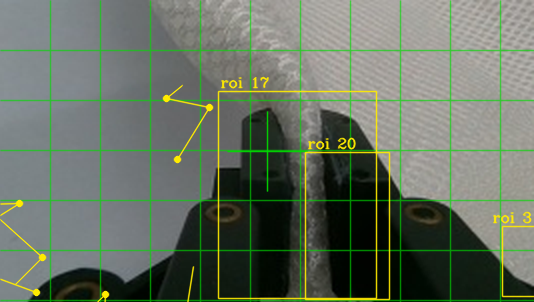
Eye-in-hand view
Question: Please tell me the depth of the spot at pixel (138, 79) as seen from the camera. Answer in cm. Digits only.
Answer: 16.9

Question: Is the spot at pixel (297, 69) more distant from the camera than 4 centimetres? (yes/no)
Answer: yes

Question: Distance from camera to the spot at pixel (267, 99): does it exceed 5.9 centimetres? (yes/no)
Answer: yes

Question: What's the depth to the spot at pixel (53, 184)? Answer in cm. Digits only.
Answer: 14.7

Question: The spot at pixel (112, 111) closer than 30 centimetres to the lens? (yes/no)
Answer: yes

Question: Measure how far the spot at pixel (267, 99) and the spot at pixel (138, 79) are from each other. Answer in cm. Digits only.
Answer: 7.7

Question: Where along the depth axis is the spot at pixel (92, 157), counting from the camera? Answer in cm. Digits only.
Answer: 15.5

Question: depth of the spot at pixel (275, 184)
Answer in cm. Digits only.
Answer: 8.0

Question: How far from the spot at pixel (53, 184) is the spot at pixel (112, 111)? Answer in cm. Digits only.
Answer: 3.4

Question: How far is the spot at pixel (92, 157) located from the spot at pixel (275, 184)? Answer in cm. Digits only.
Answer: 9.8

